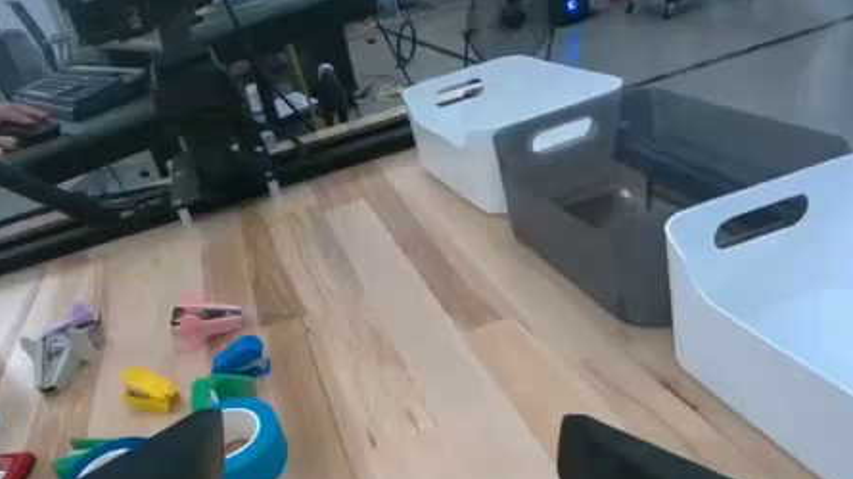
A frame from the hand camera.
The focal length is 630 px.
**Would turning the camera left reduce the error in centring the blue tape roll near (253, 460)?**
Yes

**If this image were rotated 180 degrees, which side of the gripper would the blue tape roll be on, left or right?**
Right

